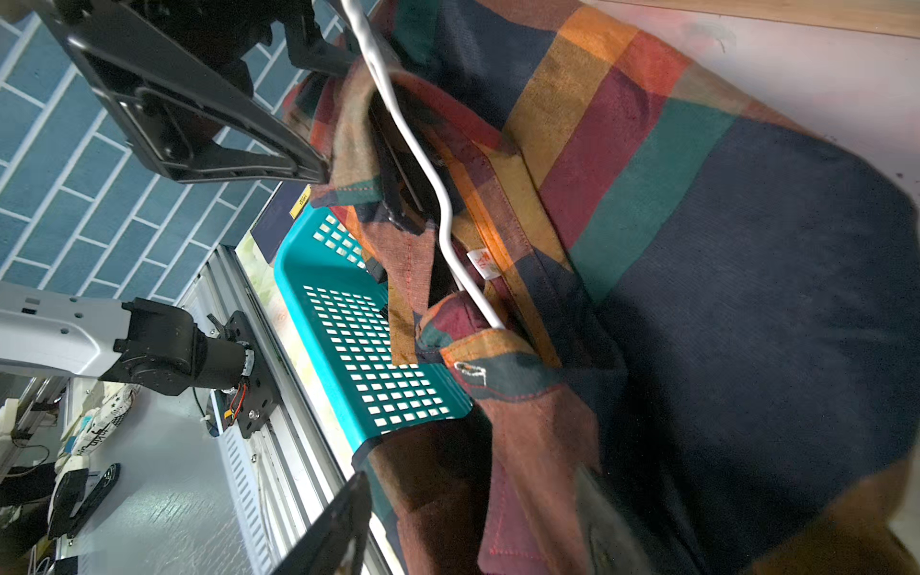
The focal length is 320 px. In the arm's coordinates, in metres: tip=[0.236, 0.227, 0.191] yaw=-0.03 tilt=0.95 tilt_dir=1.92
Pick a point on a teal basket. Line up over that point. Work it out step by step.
Teal basket: pixel (358, 339)
Spot straight below the gripper: (576, 459)
Error right in the picture ≈ -0.167 m
Error up in the picture ≈ 0.089 m
Picture right, in the arm's axes = (cos(yaw), sin(yaw)) = (cos(-0.03), sin(-0.03)) = (1.000, -0.030)
Picture up, in the arm's axes = (-sin(yaw), cos(yaw)) = (0.030, 1.000)
Move = error right × picture right + error up × picture up = -0.167 × (1.000, -0.030) + 0.089 × (0.030, 1.000) = (-0.164, 0.094) m
New position = tip + move = (0.236, 0.227) + (-0.164, 0.094) = (0.072, 0.321) m
Distance to move = √((-0.164)² + 0.094²) = 0.189 m
Lined up before the move (within 0.02 m)? 0.189 ≥ 0.02, so no
